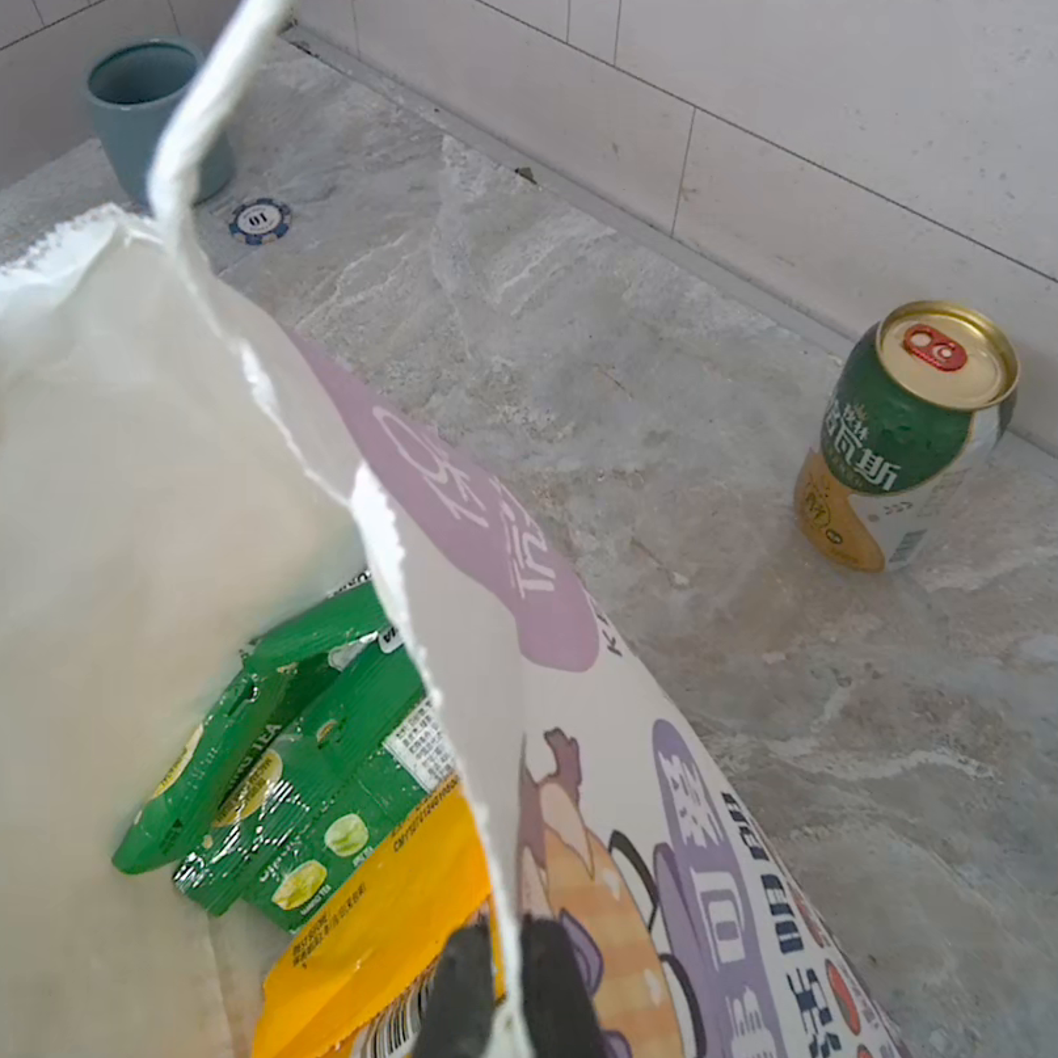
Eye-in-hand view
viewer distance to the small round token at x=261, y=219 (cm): 57.7
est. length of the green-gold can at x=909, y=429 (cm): 11.9
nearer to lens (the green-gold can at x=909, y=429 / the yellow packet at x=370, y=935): yellow packet
